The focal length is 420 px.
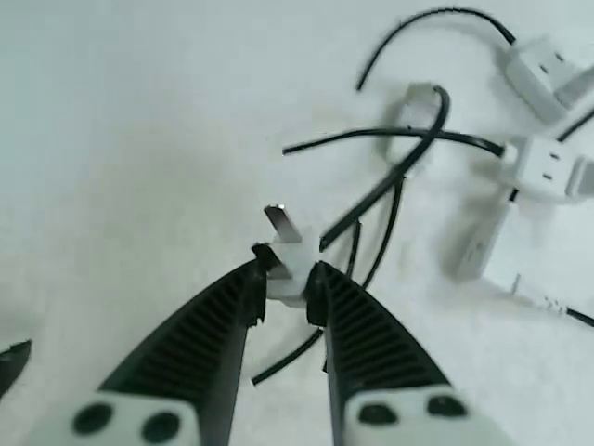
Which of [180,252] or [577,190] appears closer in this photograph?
[577,190]

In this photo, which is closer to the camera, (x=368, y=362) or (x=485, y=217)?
(x=368, y=362)

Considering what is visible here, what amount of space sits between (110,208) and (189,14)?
6.26 inches

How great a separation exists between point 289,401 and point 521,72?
9.94 inches

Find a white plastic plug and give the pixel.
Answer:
(282,249)

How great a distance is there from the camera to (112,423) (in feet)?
0.233

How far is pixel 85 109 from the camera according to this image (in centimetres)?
32.5

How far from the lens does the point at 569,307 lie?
0.252 m

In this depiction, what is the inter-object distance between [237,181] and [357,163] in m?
0.085

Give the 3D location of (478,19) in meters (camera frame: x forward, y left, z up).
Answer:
(0.290, -0.128, 0.135)

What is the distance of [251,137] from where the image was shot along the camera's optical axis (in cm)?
30.0

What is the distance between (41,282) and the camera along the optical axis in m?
0.307

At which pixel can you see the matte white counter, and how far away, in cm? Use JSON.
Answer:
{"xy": [111, 112], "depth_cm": 32.0}

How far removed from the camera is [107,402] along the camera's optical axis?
75 mm

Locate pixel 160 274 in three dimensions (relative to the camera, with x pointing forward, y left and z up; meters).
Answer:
(0.294, 0.091, -0.040)

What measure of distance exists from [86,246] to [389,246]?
0.702 ft

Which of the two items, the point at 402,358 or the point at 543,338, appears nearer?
the point at 402,358

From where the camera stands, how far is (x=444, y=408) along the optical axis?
7.6cm

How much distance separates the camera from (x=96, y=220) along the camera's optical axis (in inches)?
12.12
